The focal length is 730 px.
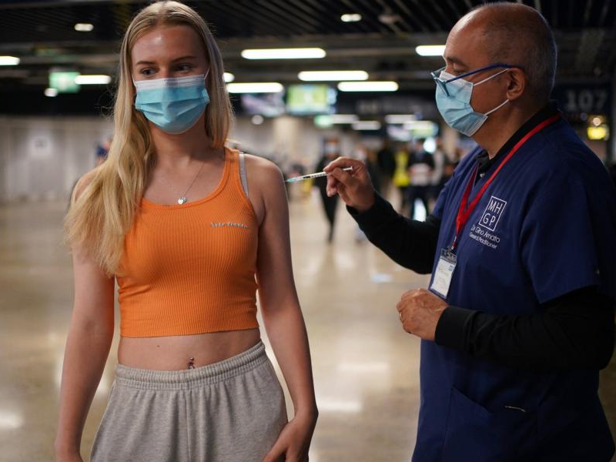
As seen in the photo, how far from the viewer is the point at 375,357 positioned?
17.7 feet

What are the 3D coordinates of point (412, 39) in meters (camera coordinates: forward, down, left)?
(12.62, -3.33, -1.81)

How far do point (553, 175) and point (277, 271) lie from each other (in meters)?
0.63

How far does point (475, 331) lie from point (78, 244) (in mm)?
829

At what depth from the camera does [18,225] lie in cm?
1549

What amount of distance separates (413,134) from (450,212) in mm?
35922

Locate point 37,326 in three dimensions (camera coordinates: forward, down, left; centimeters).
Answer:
(637, 83, 235)

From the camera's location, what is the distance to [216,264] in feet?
4.88

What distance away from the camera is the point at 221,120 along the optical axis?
168 cm

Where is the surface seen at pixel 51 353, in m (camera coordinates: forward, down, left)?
(5.50, 0.92, 1.93)

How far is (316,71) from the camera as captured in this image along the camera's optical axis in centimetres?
1609

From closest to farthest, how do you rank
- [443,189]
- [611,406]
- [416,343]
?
[443,189] < [611,406] < [416,343]

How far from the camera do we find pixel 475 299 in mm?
1541

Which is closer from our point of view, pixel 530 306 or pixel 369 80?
pixel 530 306

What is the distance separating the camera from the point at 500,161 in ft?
5.31

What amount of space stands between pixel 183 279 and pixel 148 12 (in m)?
0.56

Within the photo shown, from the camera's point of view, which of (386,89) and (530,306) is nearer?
(530,306)

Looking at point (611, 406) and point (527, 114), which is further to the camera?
point (611, 406)

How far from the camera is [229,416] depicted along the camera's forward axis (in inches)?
58.3

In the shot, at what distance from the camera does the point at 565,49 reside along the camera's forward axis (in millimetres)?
13877

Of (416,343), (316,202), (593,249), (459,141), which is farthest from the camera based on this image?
(459,141)

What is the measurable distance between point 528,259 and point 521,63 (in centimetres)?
44

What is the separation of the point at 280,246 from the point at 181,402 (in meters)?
0.41
